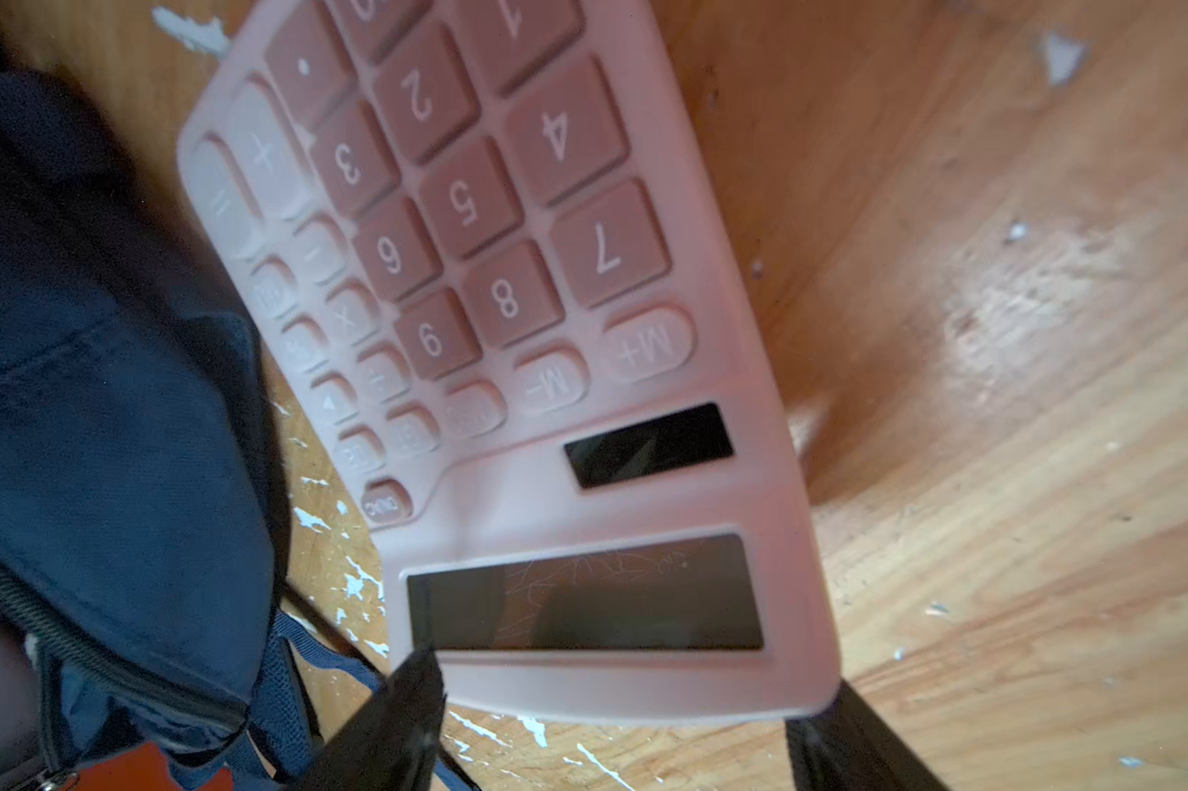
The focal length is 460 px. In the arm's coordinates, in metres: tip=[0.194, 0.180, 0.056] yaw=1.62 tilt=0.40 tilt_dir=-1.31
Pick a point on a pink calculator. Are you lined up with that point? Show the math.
Pink calculator: at (514, 358)
Going straight down, the gripper lands at: (609, 661)
Offset right in the image: about -0.021 m
Offset up in the image: about 0.056 m
Image right, in the arm's axes = (cos(yaw), sin(yaw)) = (cos(1.62), sin(1.62)) = (-0.049, 0.999)
Image up, in the arm's axes = (-sin(yaw), cos(yaw)) = (-0.999, -0.049)
Move = offset right * image right + offset up * image up = -0.021 * (-0.049, 0.999) + 0.056 * (-0.999, -0.049) = (-0.055, -0.024) m
Goal = tip + move = (0.194, 0.180) + (-0.055, -0.024) = (0.139, 0.156) m
Distance to move = sqrt((-0.055)^2 + (-0.024)^2) = 0.060 m
Lined up (within 0.02 m)? 0.060 >= 0.02, so no
